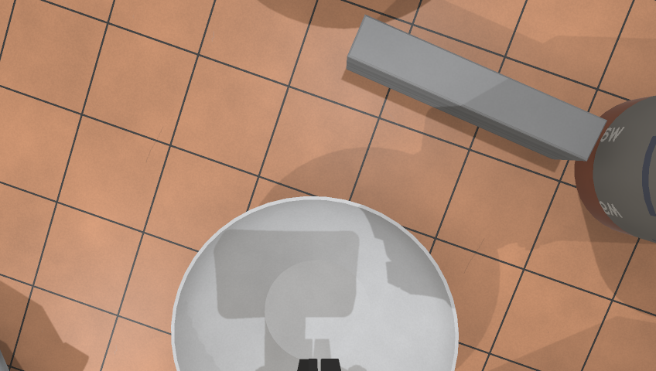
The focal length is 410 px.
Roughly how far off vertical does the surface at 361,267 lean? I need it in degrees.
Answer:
57
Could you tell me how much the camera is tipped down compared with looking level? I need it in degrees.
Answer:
84
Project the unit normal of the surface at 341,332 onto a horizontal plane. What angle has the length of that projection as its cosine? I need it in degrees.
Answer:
90
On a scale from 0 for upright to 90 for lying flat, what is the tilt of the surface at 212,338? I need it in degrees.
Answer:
50
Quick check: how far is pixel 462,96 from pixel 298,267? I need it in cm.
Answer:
11
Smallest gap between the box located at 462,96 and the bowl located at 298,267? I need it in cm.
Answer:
5
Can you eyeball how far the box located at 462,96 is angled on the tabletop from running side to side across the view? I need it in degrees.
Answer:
23
